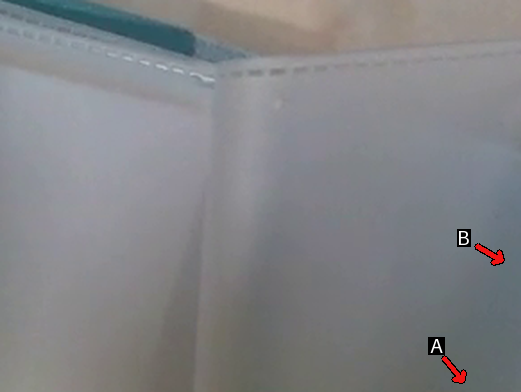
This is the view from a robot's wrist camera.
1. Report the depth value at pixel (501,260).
79mm
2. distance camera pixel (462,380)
80mm
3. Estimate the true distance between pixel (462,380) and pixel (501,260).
15mm
